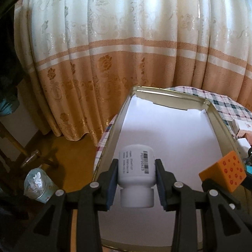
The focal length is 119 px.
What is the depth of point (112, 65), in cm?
50.3
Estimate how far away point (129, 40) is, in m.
0.367
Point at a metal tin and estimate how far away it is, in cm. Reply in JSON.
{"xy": [216, 120], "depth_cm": 21.1}
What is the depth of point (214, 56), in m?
0.313
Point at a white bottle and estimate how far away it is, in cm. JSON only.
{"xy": [136, 175], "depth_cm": 8.9}
